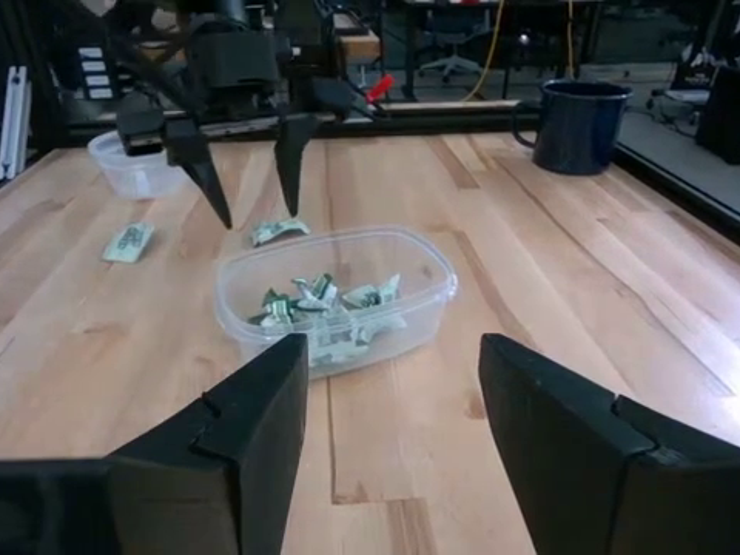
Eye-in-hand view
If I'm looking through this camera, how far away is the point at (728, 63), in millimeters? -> 2776 mm.
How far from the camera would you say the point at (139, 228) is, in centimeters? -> 44.5 cm.
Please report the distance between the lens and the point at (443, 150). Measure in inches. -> 25.6 in.
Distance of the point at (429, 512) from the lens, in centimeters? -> 22.9 cm.
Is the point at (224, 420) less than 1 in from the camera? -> No.
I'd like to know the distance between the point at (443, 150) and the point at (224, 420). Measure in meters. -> 0.622 m.
